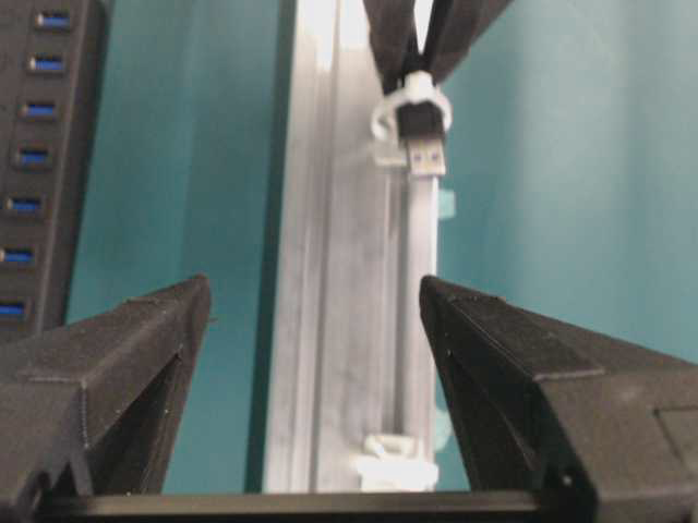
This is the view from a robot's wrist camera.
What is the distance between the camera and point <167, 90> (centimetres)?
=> ~30.7 cm
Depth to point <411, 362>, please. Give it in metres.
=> ~0.257 m
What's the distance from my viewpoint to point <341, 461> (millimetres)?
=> ~245 mm
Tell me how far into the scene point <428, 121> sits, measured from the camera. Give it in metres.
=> ~0.226 m
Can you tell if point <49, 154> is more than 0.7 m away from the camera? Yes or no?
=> no
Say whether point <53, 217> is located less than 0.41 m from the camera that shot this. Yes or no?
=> yes
